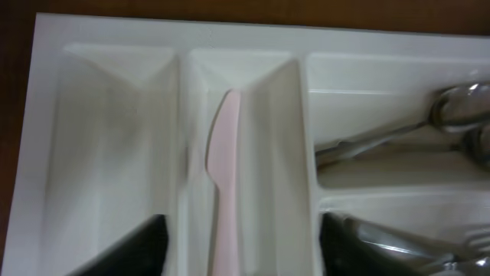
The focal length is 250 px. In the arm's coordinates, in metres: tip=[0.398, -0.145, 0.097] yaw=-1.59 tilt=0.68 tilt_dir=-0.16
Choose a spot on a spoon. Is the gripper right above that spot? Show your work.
Spoon: pixel (460, 107)
Where the gripper would land: (229, 209)
Offset right in the image: about 0.202 m
Offset up in the image: about 0.088 m
Image right, in the arm's axes = (cos(yaw), sin(yaw)) = (cos(-1.59), sin(-1.59)) = (-0.019, -1.000)
Image up, in the arm's axes = (-sin(yaw), cos(yaw)) = (1.000, -0.019)
Move = offset right * image right + offset up * image up = 0.202 * (-0.019, -1.000) + 0.088 * (1.000, -0.019) = (0.084, -0.204) m
New position = tip + move = (0.398, -0.145) + (0.084, -0.204) = (0.482, -0.349) m
Distance to move = sqrt(0.084^2 + (-0.204)^2) = 0.221 m
Lined up (within 0.02 m)? 0.221 >= 0.02, so no
